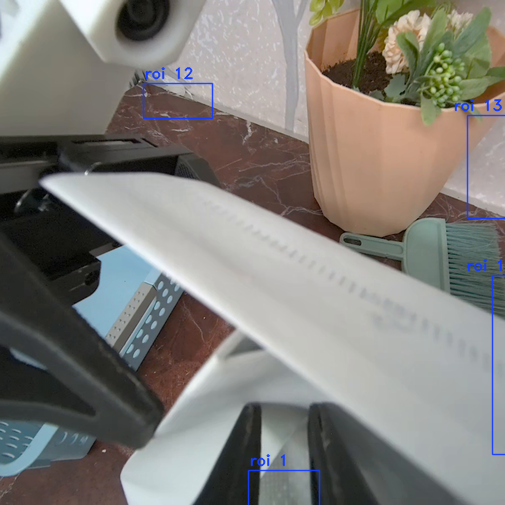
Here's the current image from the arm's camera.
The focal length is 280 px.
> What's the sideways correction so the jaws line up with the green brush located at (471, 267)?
Right by 223 millimetres.
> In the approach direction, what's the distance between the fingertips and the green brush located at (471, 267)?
239 millimetres.
